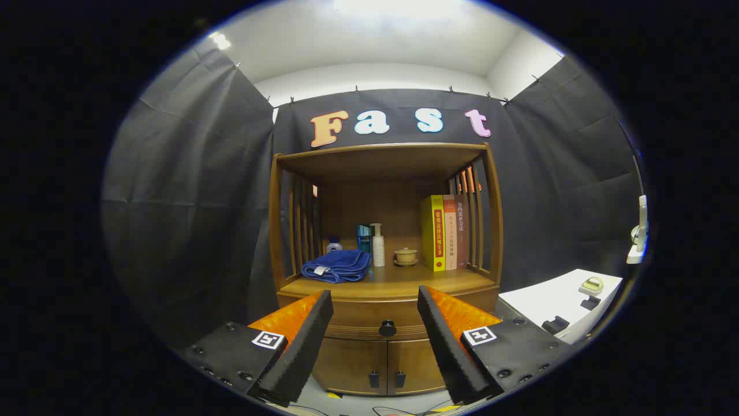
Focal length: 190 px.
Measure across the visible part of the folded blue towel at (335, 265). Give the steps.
Physical size ≈ 21.8 cm
Edges: (303, 264), (370, 267)
Size in pixels = √((370 − 303)² + (267 − 264)²) = 67 px
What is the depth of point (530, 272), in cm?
104.1
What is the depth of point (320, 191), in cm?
84.4
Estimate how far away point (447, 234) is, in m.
0.620
